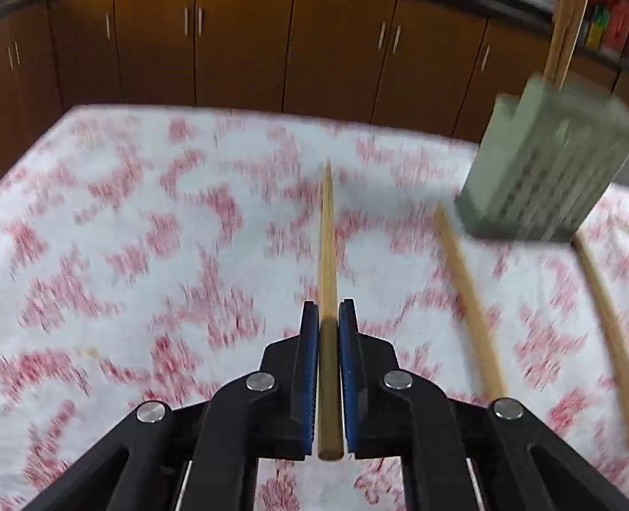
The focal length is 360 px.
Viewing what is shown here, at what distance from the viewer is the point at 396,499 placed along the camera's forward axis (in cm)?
13.7

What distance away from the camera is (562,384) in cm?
18.2

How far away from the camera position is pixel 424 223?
0.898ft

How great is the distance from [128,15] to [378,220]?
1.408 metres

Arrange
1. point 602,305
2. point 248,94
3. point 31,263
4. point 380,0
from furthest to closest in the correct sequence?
1. point 248,94
2. point 380,0
3. point 602,305
4. point 31,263

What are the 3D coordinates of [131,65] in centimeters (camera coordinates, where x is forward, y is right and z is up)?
(118.1, -77.7, 76.6)

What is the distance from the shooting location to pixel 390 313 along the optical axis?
213 millimetres

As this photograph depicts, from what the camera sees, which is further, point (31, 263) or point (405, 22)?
point (405, 22)

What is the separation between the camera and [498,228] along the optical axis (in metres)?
0.262

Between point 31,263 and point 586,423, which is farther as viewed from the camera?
point 31,263

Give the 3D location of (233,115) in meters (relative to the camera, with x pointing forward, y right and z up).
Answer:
(0.347, -0.087, 0.146)

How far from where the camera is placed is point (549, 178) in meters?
0.221

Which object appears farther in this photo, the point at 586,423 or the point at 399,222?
the point at 399,222

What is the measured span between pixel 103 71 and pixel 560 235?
165.7 cm

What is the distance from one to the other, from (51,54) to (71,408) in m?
1.709

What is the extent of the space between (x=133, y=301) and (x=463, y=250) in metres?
0.235

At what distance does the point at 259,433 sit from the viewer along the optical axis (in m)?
0.066

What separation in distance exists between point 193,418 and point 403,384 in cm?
4.7

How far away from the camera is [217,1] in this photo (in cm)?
100.6

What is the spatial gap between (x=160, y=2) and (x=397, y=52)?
93.5cm

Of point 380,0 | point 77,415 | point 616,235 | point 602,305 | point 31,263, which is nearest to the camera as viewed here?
point 77,415

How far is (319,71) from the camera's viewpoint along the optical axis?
1223 millimetres

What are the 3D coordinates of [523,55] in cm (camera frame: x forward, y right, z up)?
(107.8, 84.1, 78.8)
